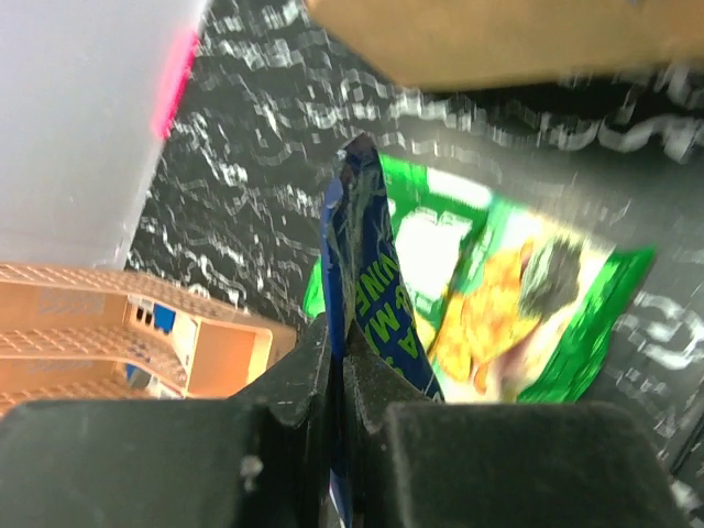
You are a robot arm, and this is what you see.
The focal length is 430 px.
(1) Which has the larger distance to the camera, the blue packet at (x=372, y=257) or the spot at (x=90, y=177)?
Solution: spot at (x=90, y=177)
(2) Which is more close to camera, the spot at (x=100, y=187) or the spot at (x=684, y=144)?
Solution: spot at (x=684, y=144)
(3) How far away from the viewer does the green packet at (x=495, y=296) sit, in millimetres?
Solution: 348
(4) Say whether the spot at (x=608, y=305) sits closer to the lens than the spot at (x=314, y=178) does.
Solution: yes
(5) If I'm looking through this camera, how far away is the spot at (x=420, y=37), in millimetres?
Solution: 303
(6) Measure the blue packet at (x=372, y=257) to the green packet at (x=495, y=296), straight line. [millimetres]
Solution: 219
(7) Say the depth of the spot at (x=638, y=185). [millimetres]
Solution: 326
